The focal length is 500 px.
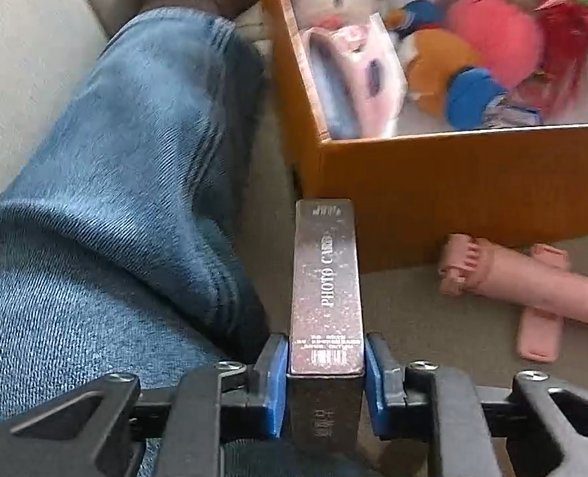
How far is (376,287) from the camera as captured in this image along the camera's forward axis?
28.5 cm

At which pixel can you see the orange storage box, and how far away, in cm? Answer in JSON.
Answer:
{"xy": [495, 188], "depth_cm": 23.0}

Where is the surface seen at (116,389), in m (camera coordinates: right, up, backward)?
(-0.035, -0.030, -0.091)

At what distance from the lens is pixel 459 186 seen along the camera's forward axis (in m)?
0.222

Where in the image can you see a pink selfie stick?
(555,292)

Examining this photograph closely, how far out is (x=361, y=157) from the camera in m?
0.193

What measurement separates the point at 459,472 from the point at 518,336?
0.741 feet

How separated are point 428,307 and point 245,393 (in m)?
0.193

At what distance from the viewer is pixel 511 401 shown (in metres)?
0.090

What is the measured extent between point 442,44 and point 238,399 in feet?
0.929

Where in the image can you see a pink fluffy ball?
(495, 41)

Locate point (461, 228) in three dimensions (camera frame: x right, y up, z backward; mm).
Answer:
(90, 5, -258)

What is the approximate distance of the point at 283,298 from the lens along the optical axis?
0.937 feet

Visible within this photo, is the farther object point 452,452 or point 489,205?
point 489,205

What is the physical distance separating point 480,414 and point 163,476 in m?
0.054

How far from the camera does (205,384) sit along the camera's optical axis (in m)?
0.096

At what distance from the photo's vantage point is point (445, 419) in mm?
79

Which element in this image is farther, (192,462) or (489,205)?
(489,205)

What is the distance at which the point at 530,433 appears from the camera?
78 mm
